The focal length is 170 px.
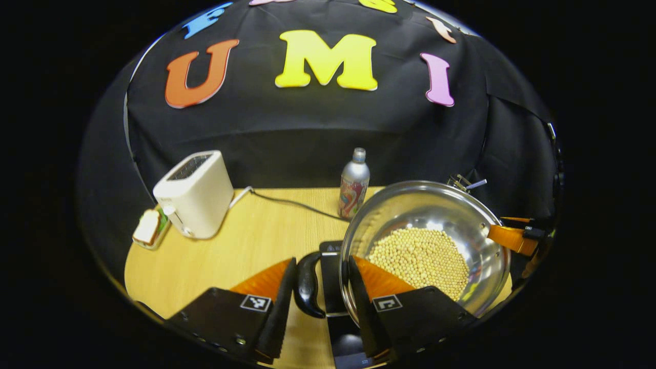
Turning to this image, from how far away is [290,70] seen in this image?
38.1 centimetres

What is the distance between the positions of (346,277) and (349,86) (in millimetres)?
560

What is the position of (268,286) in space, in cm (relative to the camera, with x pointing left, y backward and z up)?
(3.9, -8.6, -7.6)

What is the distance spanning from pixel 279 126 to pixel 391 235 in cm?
46.5

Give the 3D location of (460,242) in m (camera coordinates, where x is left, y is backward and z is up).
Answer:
(-0.235, -0.200, -0.109)

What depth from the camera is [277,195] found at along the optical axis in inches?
17.80

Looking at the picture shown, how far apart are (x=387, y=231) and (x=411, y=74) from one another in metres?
0.614

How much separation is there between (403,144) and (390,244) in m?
0.481

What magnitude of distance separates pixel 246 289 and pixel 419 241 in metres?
0.242

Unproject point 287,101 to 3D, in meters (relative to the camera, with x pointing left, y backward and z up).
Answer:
(0.124, -0.437, 0.307)

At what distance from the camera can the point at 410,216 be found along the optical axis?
0.791 ft

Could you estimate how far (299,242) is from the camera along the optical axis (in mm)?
322

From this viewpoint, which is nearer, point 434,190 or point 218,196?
point 434,190

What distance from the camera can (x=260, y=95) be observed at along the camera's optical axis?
405 millimetres

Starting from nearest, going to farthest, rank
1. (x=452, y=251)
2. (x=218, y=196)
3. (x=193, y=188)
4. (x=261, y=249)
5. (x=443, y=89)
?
1. (x=452, y=251)
2. (x=193, y=188)
3. (x=261, y=249)
4. (x=218, y=196)
5. (x=443, y=89)

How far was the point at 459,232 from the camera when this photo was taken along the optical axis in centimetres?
20.9

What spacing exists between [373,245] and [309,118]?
451mm

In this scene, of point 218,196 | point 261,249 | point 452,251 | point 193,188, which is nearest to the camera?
point 452,251

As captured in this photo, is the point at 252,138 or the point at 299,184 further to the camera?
the point at 299,184

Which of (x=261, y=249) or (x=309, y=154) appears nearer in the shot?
(x=261, y=249)

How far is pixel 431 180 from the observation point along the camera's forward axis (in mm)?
638

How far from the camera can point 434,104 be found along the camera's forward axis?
0.456 m

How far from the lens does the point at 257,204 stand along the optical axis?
0.415 m
